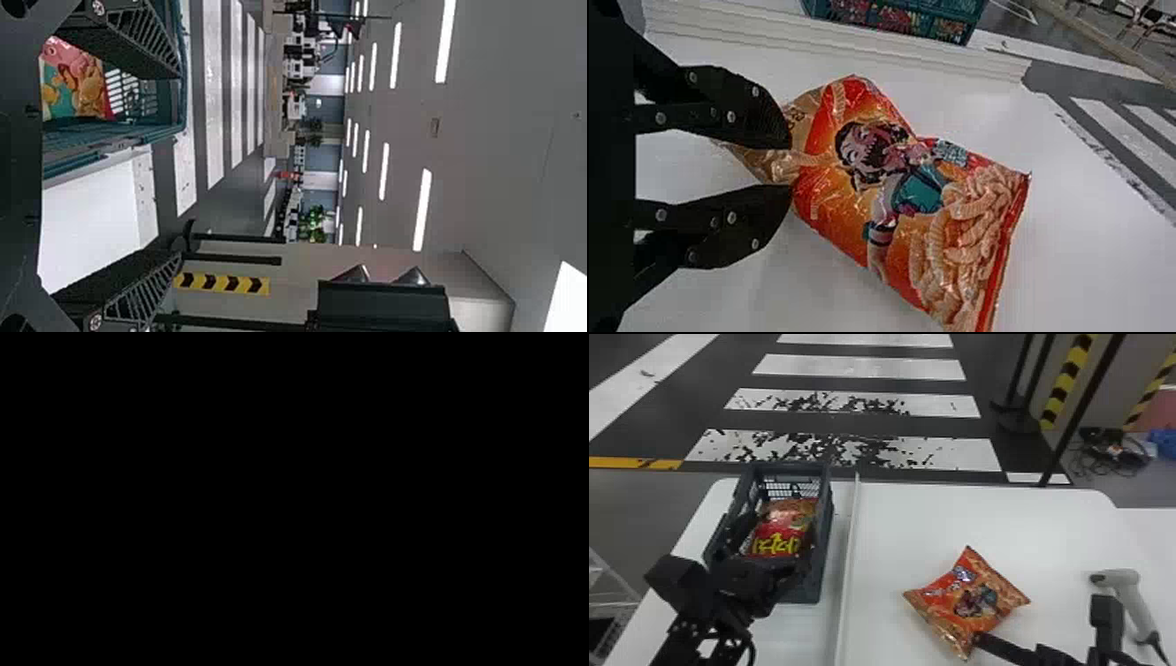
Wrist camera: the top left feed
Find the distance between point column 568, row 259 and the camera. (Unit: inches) Approximately 72.4 inches
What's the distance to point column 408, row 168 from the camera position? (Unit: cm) Approximately 494.9 centimeters
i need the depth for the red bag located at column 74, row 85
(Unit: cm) Approximately 36.4 centimeters
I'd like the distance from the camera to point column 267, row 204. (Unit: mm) Approximately 7626 millimeters
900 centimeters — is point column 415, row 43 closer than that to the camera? Yes
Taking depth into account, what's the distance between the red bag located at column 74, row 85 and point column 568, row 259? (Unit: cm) Approximately 254.9 centimeters
